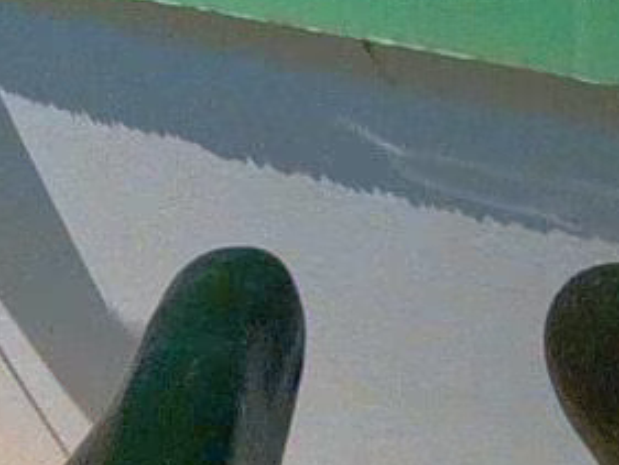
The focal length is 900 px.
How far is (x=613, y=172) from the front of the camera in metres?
0.137

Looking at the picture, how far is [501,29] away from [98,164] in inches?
6.03

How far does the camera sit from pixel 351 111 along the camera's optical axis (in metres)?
0.167

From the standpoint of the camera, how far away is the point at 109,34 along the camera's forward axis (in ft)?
0.657

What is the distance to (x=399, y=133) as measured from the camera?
163mm

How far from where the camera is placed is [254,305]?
0.085 metres

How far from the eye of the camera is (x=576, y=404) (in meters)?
0.097

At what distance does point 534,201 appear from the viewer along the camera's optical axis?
6.02 inches

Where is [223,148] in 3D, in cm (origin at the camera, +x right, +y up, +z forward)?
(-1.9, 1.9, 20.2)

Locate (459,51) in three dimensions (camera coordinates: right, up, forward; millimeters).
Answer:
(22, 26, 126)

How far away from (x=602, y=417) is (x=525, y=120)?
64 mm

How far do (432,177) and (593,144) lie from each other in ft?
0.121

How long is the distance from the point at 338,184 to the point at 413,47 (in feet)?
0.184

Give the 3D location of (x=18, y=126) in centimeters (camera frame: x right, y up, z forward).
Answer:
(-8.4, 3.1, 26.5)

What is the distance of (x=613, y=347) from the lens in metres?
0.087

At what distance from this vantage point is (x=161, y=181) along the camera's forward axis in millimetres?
230

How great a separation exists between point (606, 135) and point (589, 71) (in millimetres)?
22

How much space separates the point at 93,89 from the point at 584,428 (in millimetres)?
162
